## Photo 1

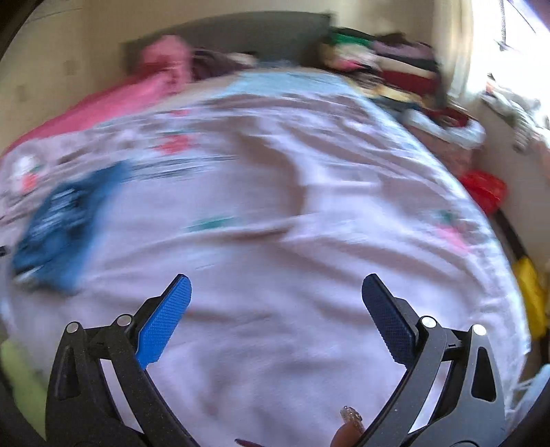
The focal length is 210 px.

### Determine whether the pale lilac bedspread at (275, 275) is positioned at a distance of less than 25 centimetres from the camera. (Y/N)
Y

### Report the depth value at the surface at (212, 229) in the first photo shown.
18.9 centimetres

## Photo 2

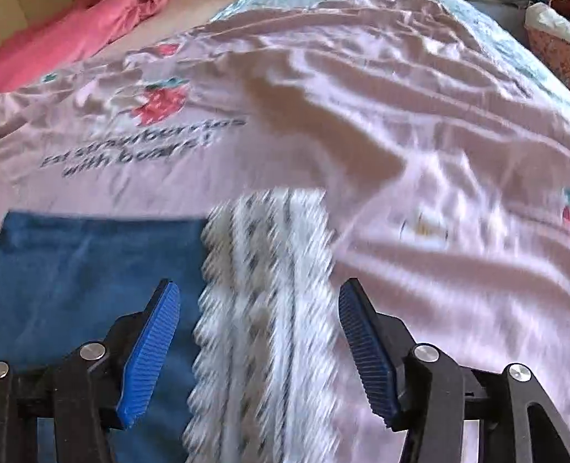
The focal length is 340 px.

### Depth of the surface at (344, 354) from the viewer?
16.6 centimetres

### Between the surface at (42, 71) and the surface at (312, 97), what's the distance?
76.2 centimetres

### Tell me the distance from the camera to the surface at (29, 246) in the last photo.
24.3 centimetres

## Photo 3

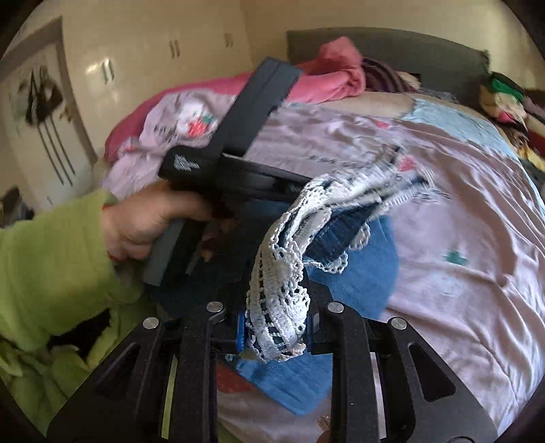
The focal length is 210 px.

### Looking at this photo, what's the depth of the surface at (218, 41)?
188.0 centimetres

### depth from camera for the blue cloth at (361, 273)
18.0 centimetres

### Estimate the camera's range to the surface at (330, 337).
6.6 centimetres

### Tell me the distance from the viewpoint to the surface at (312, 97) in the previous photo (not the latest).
29.3 centimetres

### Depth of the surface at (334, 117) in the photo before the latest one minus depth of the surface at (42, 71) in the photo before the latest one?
-35.8 centimetres

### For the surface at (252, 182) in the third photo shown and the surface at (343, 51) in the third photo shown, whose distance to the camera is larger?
the surface at (343, 51) in the third photo shown

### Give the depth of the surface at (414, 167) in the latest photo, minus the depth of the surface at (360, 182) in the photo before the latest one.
10.9 centimetres

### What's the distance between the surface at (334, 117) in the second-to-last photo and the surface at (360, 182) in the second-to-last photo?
7.8 centimetres

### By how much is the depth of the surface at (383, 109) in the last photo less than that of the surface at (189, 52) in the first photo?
40.5 centimetres

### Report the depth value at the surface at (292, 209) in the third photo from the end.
19.7 centimetres

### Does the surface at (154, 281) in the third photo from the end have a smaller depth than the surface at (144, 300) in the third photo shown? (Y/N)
Y

